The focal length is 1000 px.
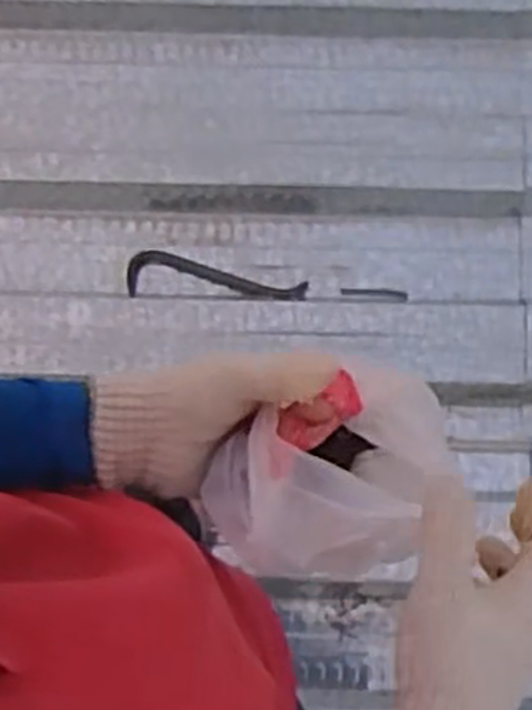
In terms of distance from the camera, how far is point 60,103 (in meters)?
1.850

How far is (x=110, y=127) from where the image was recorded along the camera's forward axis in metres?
1.788

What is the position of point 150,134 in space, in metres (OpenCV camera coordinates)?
(-0.182, -0.352, 1.777)

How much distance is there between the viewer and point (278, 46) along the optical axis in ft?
6.099

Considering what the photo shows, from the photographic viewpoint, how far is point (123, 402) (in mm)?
594

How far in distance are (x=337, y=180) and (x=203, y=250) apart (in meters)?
0.251

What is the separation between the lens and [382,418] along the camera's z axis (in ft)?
2.001

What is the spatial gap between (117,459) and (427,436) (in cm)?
18.4

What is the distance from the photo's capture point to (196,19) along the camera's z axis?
1.892 metres

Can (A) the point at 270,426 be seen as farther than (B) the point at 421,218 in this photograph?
No

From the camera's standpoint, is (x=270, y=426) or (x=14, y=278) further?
(x=14, y=278)

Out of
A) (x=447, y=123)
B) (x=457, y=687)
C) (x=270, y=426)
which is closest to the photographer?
(x=457, y=687)

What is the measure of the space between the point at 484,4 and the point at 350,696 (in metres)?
1.197

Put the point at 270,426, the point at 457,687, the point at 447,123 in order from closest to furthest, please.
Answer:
1. the point at 457,687
2. the point at 270,426
3. the point at 447,123

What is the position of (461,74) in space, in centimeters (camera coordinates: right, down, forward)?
(34.2, -47.4, 180.3)

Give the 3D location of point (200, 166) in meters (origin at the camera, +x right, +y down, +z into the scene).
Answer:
(-0.101, -0.301, 1.756)

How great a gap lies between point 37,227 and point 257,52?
483mm

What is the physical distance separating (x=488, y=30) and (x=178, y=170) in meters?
0.590

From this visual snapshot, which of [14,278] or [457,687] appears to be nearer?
[457,687]

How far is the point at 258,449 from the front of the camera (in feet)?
1.945

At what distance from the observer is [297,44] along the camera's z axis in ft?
6.085

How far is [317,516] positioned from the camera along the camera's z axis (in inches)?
22.65

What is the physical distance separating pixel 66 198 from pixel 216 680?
56.39 inches
